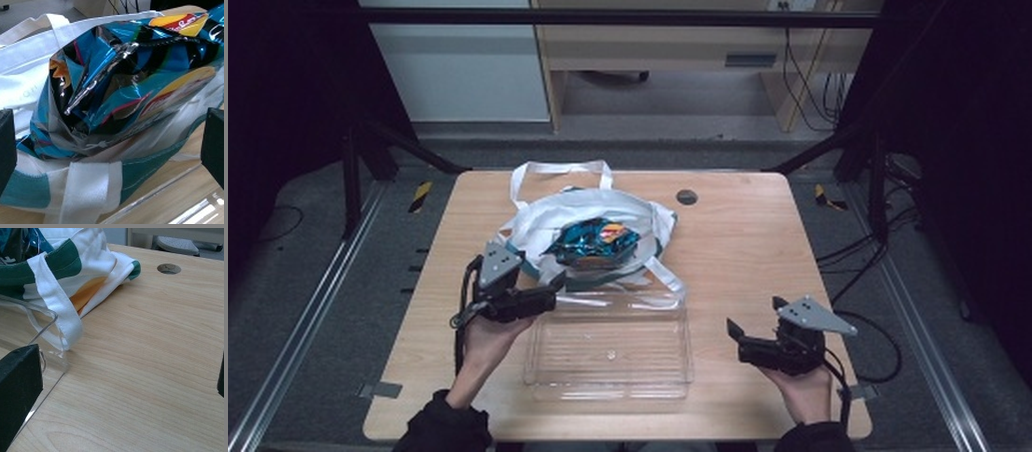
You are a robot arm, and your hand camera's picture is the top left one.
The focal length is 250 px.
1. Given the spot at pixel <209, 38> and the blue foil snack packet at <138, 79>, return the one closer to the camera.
blue foil snack packet at <138, 79>
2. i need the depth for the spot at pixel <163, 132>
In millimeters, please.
220
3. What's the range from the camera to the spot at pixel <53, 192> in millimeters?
149
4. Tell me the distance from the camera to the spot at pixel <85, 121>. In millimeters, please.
140
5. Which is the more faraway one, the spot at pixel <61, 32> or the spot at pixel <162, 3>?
spot at pixel <162, 3>
